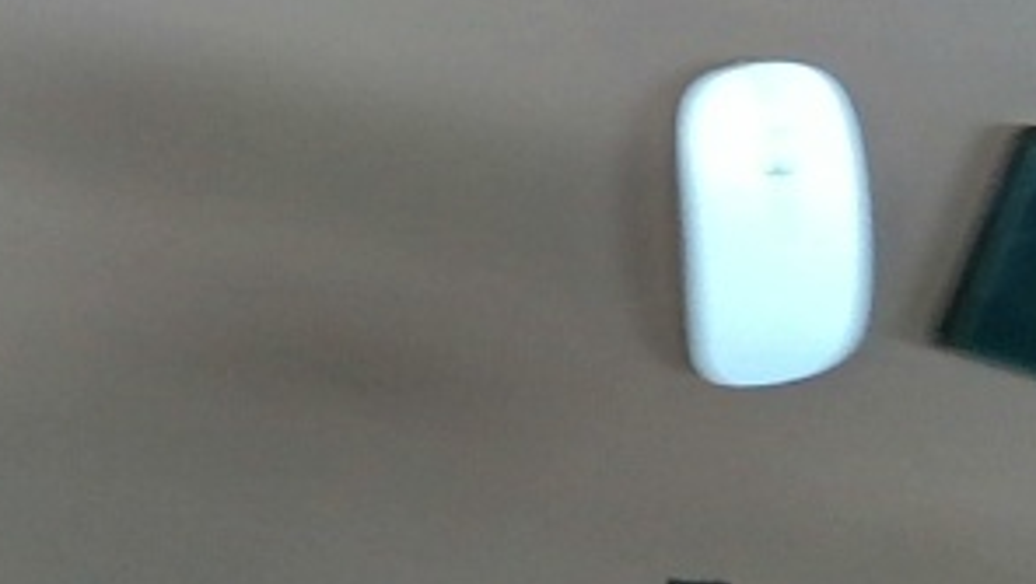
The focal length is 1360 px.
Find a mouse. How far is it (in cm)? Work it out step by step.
Location: (768, 222)
Endpoints: (767, 64), (783, 382)
Size in the image = √((783 - 767)² + (382 - 64)²) = 318 px
Physical size ≈ 11.2 cm
Distance = focal length × physical size / size in the image = 1360 × 11.2 / 318 = 47.9 cm
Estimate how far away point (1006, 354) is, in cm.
48.7
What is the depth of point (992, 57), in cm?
46.7
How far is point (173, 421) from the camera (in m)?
0.461
